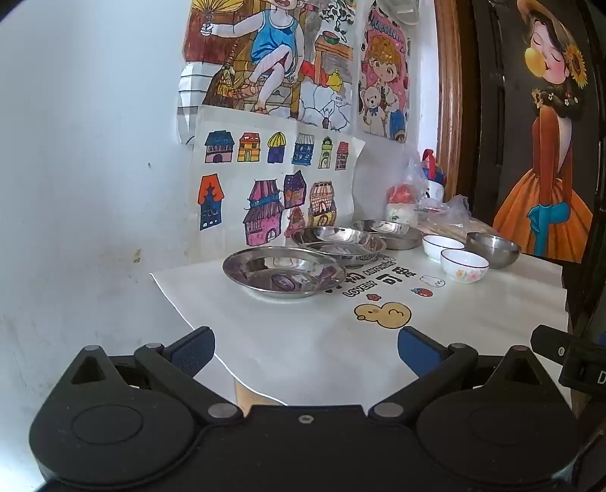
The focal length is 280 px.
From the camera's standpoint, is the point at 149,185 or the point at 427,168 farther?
the point at 427,168

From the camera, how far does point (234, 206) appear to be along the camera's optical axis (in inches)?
16.89

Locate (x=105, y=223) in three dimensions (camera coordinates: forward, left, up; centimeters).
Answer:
(29.3, 25.5, 4.9)

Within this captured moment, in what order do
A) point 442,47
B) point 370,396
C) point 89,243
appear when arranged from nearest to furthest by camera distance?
point 370,396 → point 89,243 → point 442,47

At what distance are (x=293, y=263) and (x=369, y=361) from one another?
0.694ft

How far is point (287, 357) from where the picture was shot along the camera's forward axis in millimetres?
238

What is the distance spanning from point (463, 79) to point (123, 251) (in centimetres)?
98.0

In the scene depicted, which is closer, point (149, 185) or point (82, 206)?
point (82, 206)

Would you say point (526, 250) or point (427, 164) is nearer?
point (427, 164)

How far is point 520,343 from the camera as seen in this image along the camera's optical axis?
24.8cm

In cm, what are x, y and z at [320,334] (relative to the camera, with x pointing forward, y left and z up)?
(27.1, -1.5, -7.2)

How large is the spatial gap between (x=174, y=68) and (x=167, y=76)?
16 mm

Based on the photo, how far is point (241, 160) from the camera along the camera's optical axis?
41.1 centimetres

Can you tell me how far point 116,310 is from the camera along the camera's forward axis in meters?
0.332

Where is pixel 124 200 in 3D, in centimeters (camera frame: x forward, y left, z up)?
(30.5, 23.2, 7.9)

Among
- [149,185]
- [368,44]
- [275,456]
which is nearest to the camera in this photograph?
[275,456]

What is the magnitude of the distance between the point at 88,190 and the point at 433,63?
959 mm

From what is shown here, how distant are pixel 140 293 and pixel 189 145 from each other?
0.220 m

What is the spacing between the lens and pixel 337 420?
5.7cm

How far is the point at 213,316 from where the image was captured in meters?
0.287

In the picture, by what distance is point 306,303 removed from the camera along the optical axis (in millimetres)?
327

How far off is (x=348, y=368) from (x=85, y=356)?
201 millimetres

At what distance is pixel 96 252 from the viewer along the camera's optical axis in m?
0.294
